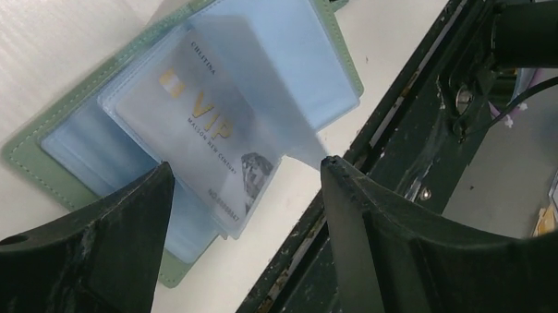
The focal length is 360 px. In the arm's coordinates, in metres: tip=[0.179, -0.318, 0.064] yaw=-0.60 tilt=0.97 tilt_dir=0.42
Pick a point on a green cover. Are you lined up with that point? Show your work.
Green cover: at (23, 151)
Going straight down, the gripper lands at: (219, 155)
Error right in the picture: about -0.076 m
Error up in the picture: about 0.008 m
Picture right, in the arm's axes = (cos(yaw), sin(yaw)) = (cos(-0.60), sin(-0.60)) = (0.825, -0.565)
Picture up, in the arm's axes = (-sin(yaw), cos(yaw)) = (0.565, 0.825)
Move = error right * picture right + error up * picture up = -0.076 * (0.825, -0.565) + 0.008 * (0.565, 0.825) = (-0.058, 0.050) m
Target = tip + move = (0.179, -0.318) + (-0.058, 0.050) = (0.121, -0.268) m
Distance to move = sqrt((-0.058)^2 + 0.050^2) = 0.077 m
Lined up (within 0.02 m)? 0.077 >= 0.02, so no
